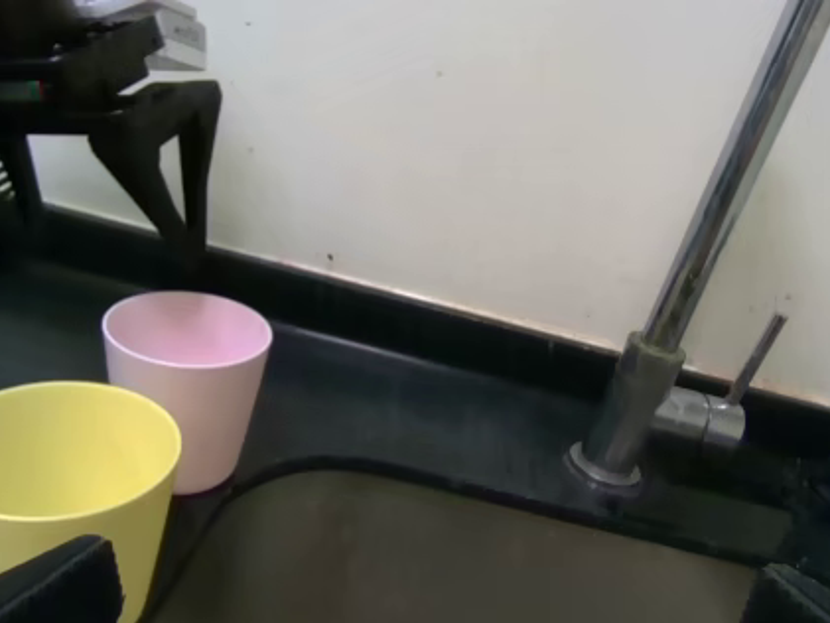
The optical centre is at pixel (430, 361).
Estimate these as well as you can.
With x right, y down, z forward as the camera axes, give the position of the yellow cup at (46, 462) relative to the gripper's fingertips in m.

(-0.158, 0.011, 0.164)

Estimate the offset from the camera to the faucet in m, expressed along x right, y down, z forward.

(0.128, 0.026, 0.385)

